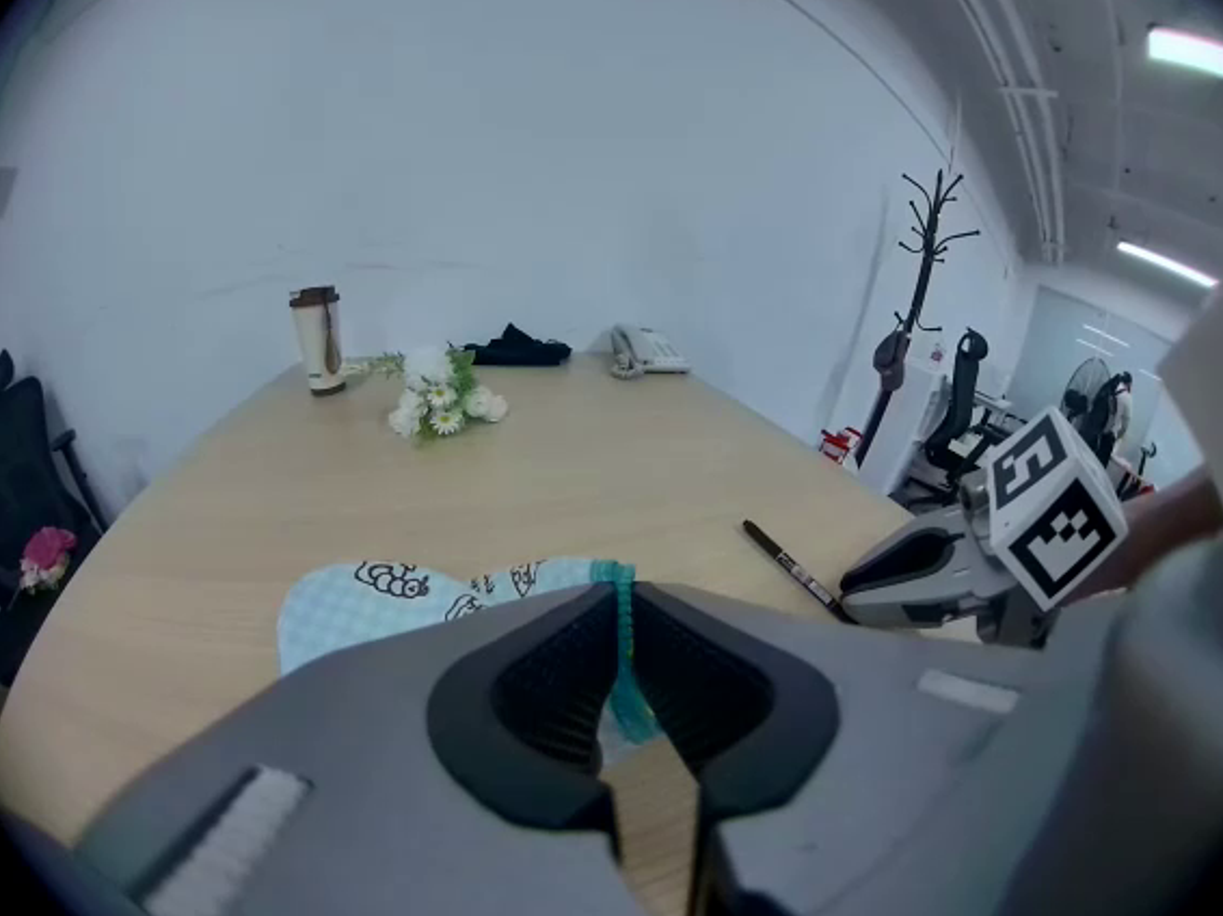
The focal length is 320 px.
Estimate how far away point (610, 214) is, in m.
0.77
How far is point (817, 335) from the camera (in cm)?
126.0
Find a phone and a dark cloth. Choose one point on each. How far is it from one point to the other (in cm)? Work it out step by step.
Phone: at (647, 351), depth ≈ 79.7 cm
Dark cloth: at (513, 348), depth ≈ 75.2 cm
Offset across the image ≈ 32.5 cm
Depth offset = 79.7 - 75.2 = 4.5 cm
Straight-line distance = sqrt(offset across the image^2 + depth offset^2) = sqrt(32.5^2 + 4.5^2) = 32.8 cm
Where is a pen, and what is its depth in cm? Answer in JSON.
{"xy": [761, 539], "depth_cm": 29.9}
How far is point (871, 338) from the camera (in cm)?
143.3
